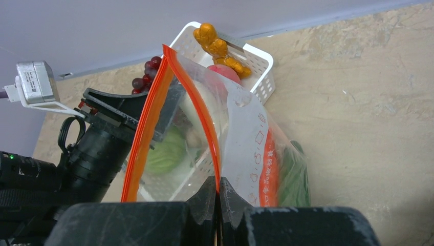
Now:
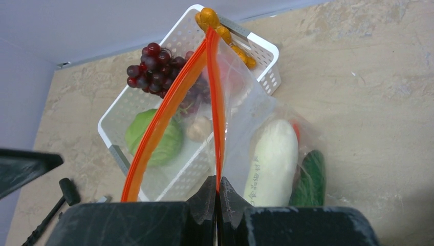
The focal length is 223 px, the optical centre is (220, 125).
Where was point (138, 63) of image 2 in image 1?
[141, 76]
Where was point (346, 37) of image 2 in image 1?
[337, 57]
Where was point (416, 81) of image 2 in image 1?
[401, 100]
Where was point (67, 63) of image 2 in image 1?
[69, 74]
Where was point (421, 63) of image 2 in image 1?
[405, 84]
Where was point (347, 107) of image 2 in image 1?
[339, 123]
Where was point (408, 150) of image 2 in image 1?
[394, 164]
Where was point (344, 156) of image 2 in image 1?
[336, 169]
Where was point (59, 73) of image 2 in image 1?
[61, 84]
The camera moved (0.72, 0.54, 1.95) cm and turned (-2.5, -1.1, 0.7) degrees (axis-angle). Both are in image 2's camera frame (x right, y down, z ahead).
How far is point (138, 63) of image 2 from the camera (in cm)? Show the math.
Match in image 1: (141, 76)
Lens distortion: small
Corrected for the turn = (141, 76) rotated by (2.5, 1.1, -0.7) degrees = (144, 67)
Parallax in x = 144 - 138 = 6 px, too small to triangulate
Depth ~ 54.4 cm
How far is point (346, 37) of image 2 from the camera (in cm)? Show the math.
Match in image 1: (337, 57)
Lens distortion: small
Corrected for the turn = (337, 57) rotated by (2.5, 1.1, -0.7) degrees = (343, 44)
Parallax in y = 44 - 37 = 7 px, too small to triangulate
Depth ~ 35.4 cm
